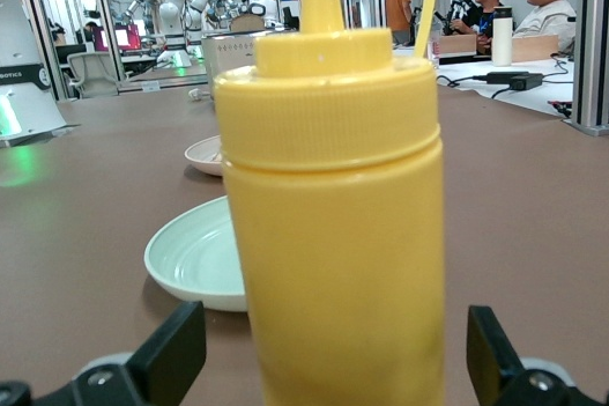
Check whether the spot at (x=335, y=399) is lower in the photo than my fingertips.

Yes.

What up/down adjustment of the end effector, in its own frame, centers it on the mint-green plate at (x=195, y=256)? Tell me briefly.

The gripper should go 0.045 m down.

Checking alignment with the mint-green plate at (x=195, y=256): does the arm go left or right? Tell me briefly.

My answer: left.

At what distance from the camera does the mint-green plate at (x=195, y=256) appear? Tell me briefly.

About 0.356 m.

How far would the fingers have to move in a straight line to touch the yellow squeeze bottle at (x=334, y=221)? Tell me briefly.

Around 0.071 m to the yellow squeeze bottle at (x=334, y=221).

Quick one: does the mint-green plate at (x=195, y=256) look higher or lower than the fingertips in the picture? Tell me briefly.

The mint-green plate at (x=195, y=256) is higher in the picture.

